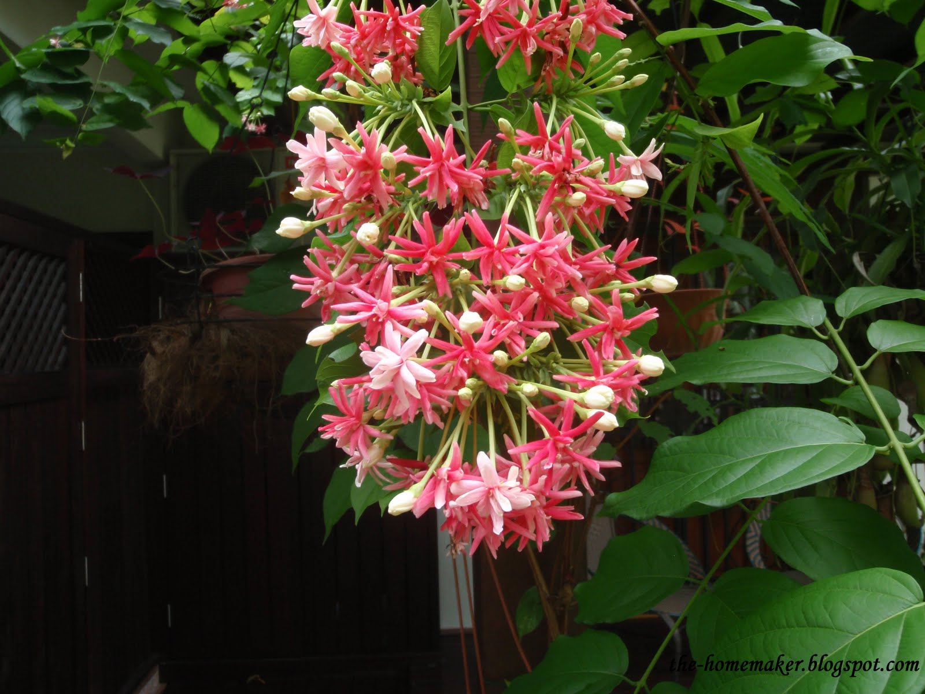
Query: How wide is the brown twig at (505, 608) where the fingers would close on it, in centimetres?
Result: 0.4 centimetres
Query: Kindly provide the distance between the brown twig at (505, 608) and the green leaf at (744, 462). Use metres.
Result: 0.226 metres
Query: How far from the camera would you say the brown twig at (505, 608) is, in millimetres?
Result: 582 millimetres
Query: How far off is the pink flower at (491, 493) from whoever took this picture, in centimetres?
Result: 35.9 centimetres
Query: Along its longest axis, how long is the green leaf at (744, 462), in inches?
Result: 4.5 inches
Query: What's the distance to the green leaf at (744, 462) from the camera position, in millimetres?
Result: 409 millimetres
